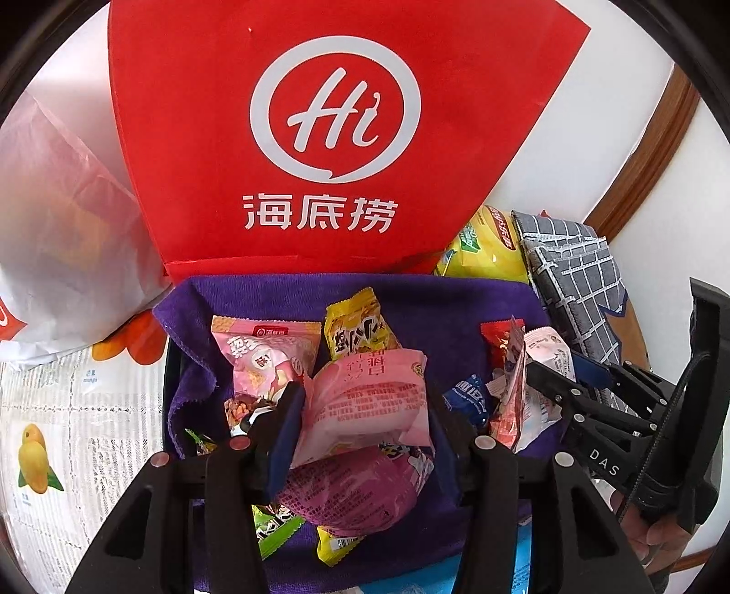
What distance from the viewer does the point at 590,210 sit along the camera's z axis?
1.315 feet

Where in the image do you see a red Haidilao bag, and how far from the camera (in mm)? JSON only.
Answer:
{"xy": [328, 128], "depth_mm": 114}

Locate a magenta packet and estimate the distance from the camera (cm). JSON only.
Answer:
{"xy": [346, 493], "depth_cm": 10.5}

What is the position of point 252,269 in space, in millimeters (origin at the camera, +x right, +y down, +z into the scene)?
(-77, -34, 189)

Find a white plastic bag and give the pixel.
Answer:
(59, 237)

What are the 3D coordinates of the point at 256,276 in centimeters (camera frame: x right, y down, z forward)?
(-7.3, -2.9, 18.8)

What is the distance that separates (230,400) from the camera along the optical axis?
0.152 meters

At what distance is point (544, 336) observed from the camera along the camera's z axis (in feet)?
0.596

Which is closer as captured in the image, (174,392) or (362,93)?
(362,93)

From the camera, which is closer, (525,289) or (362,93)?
(362,93)

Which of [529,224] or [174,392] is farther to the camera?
[529,224]

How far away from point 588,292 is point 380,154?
36.3 centimetres

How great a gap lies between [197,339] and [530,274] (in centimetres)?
34.0

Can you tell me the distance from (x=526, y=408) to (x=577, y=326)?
11.1cm

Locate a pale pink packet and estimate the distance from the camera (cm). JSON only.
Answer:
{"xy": [370, 402], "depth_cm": 9.9}

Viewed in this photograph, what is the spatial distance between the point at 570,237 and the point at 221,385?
1.476 ft

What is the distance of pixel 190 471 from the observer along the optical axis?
0.064 m

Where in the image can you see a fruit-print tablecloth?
(68, 434)

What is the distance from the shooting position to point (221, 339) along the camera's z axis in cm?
14.7

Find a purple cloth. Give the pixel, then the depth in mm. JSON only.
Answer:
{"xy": [461, 310], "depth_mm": 247}

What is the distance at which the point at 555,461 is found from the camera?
0.060 metres

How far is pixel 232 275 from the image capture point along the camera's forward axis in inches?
7.23

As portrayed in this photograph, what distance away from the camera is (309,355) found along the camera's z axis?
6.83 inches
